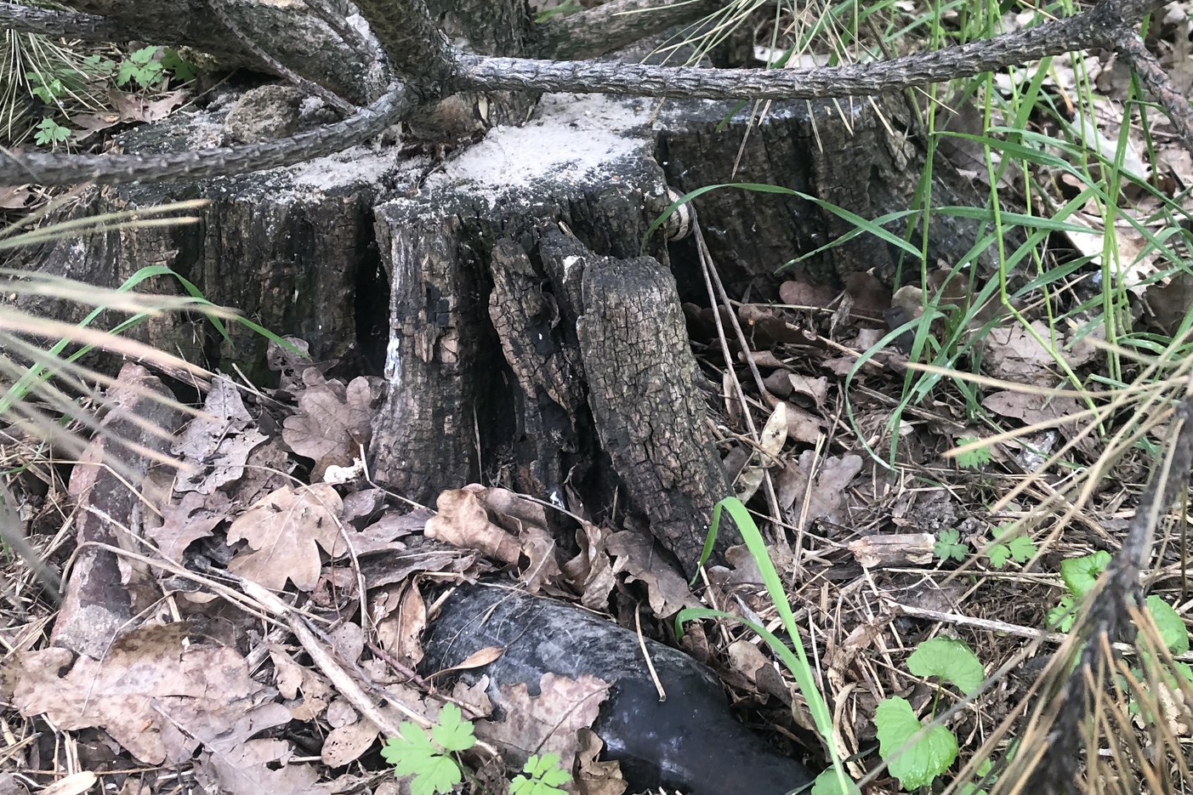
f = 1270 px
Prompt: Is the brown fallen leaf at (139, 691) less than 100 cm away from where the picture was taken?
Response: Yes

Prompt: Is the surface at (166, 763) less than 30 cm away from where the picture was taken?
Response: No

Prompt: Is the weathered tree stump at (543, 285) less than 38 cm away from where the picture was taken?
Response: No

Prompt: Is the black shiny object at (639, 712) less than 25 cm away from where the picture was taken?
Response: No

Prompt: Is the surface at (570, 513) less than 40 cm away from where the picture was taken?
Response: No

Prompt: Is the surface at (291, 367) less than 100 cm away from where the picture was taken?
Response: Yes

